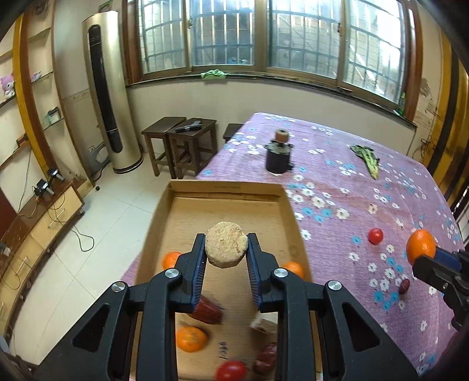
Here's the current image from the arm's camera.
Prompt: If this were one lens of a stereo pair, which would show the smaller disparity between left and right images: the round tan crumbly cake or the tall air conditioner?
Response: The tall air conditioner

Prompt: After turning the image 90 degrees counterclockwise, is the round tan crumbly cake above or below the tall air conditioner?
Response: Above

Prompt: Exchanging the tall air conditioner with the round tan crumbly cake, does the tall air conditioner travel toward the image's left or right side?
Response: Right

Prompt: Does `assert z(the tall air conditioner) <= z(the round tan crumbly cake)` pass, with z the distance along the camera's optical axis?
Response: No

